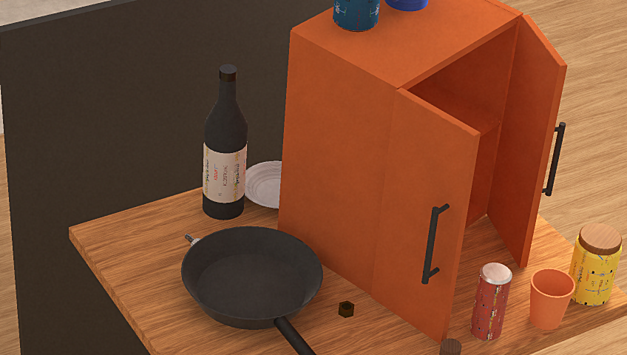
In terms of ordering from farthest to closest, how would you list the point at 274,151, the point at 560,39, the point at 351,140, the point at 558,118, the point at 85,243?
1. the point at 560,39
2. the point at 558,118
3. the point at 274,151
4. the point at 85,243
5. the point at 351,140

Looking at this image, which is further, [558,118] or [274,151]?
[558,118]

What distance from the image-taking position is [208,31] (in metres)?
2.88

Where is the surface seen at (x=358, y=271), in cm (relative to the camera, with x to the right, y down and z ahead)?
(7.8, 16.0, 252.0)

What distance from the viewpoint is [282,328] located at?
7.815ft

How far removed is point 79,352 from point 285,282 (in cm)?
83.2

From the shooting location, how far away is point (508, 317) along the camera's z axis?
2.50m

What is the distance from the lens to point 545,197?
4.06 meters

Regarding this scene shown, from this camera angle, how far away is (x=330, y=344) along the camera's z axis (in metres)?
2.42

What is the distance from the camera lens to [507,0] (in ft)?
16.09

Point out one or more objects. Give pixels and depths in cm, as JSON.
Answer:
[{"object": "pan", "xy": [253, 279], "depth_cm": 253.3}, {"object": "cylinder", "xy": [450, 347], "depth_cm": 240.6}]

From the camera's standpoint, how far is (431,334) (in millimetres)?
2442

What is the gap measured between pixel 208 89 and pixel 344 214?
0.60 metres

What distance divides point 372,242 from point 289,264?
0.18 m

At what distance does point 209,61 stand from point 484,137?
0.61m

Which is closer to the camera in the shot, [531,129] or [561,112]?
[531,129]

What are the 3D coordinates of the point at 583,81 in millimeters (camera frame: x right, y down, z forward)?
(832, -295, 4539)

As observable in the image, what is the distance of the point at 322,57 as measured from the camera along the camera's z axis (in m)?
2.35
